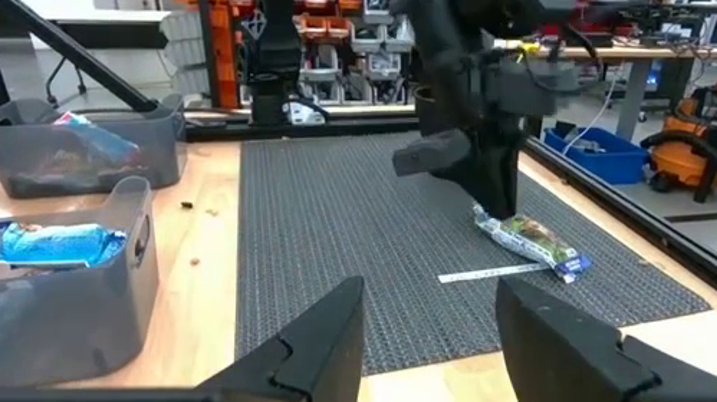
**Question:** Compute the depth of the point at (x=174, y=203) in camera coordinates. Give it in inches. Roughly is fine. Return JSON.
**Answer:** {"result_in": 21}

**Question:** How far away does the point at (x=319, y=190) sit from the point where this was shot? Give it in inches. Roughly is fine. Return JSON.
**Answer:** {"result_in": 22}

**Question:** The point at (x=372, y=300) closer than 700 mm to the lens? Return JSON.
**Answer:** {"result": true}

